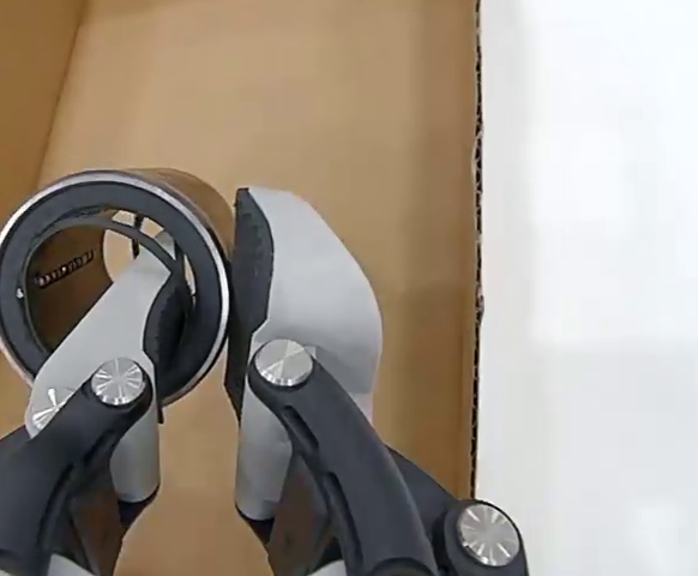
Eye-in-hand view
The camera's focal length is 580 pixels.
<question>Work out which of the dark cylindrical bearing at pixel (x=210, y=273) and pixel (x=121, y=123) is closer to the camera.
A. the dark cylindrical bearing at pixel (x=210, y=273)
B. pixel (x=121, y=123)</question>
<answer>A</answer>
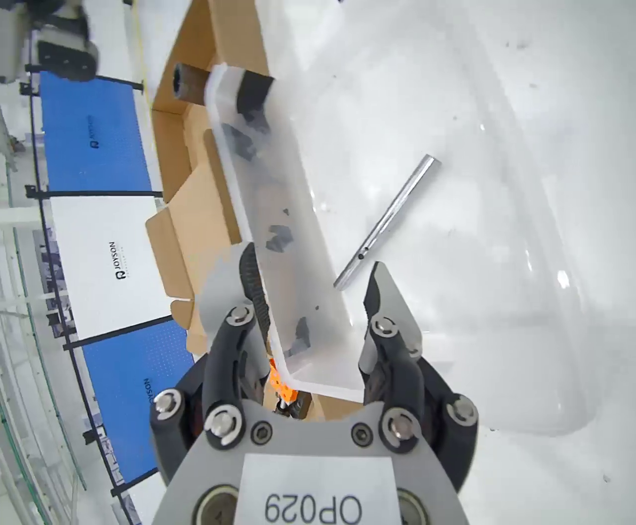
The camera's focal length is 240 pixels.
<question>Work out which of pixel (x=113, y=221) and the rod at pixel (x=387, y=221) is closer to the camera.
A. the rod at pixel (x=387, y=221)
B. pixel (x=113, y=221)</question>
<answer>A</answer>
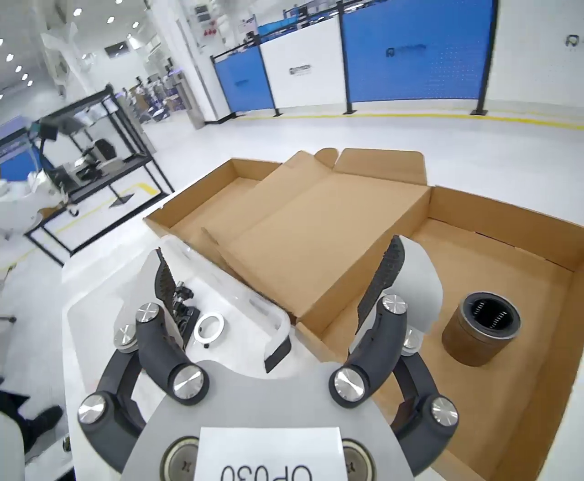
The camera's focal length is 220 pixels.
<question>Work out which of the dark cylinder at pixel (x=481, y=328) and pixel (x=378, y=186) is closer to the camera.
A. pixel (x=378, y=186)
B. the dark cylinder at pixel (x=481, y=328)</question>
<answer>B</answer>
